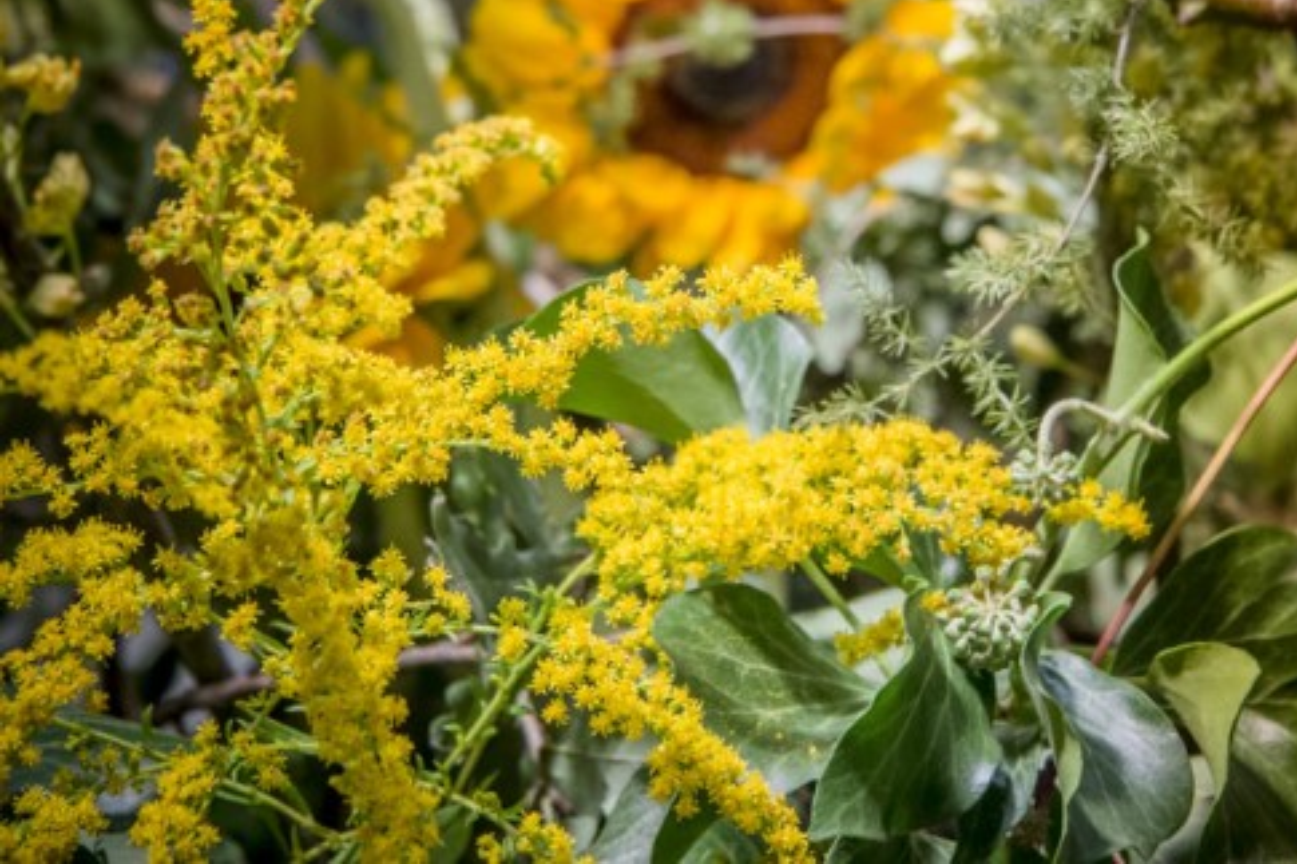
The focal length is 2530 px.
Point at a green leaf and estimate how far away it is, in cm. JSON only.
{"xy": [1124, 378], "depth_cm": 49.1}
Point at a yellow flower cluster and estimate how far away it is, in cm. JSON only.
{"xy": [798, 506], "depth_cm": 45.1}
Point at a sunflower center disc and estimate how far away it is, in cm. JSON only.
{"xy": [742, 89], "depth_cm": 75.2}
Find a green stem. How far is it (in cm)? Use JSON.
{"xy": [1223, 461], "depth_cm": 49.4}
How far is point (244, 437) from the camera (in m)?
0.43
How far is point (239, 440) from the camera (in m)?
0.43
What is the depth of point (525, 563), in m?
0.52
